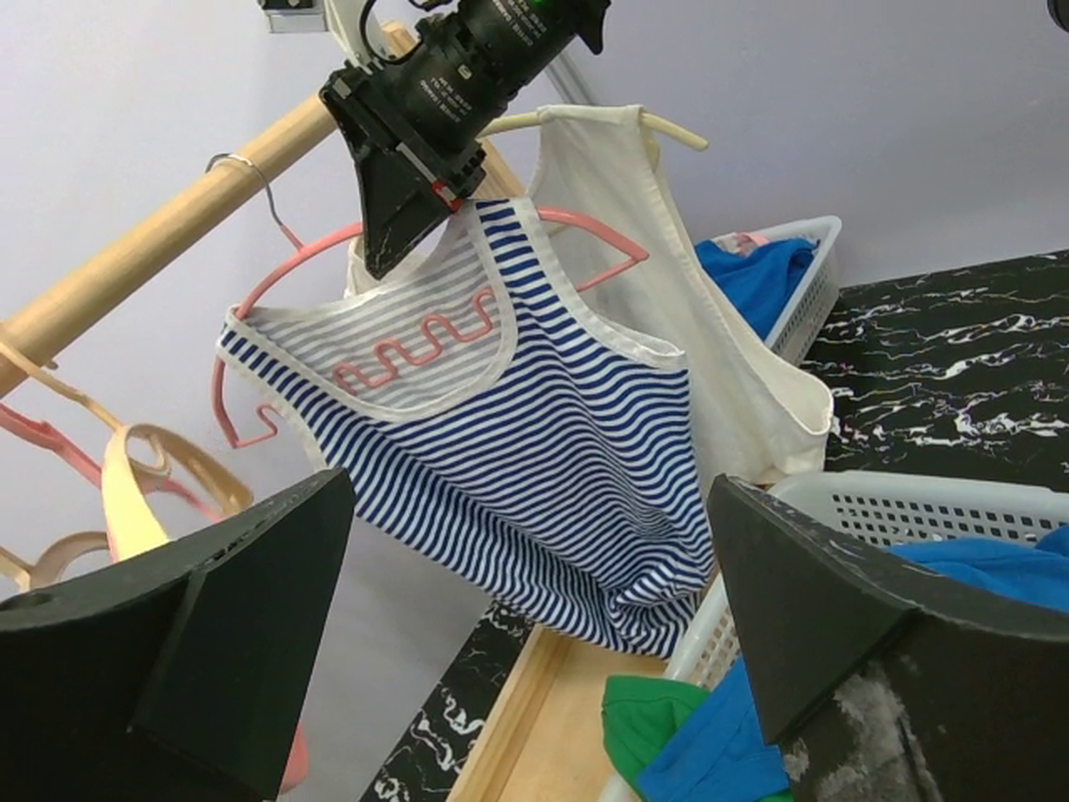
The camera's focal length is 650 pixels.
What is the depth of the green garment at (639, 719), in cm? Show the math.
Physical size ≈ 6.0 cm
Edges: (603, 695), (668, 739)
Size in the image = sqrt((668 - 603)^2 + (739 - 695)^2) = 78 px
Distance = focal length * physical size / size in the image = 650 * 6.0 / 78 = 50.0 cm
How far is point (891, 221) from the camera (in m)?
0.841
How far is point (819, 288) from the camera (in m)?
0.824
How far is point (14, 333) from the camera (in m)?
0.335
